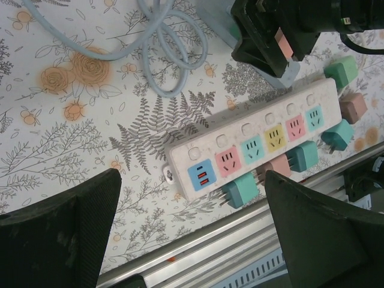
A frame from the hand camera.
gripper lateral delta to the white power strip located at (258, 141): 10cm right.
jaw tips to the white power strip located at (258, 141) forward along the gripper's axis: 14cm.
